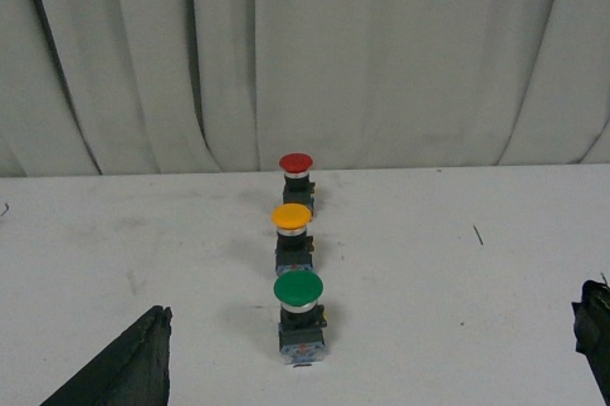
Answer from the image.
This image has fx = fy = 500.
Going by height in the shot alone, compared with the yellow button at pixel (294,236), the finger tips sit lower.
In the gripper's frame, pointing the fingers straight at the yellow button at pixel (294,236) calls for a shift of 3 cm left and 20 cm down.
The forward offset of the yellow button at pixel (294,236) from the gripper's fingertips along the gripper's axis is 31 cm.
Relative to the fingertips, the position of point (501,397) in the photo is lower.
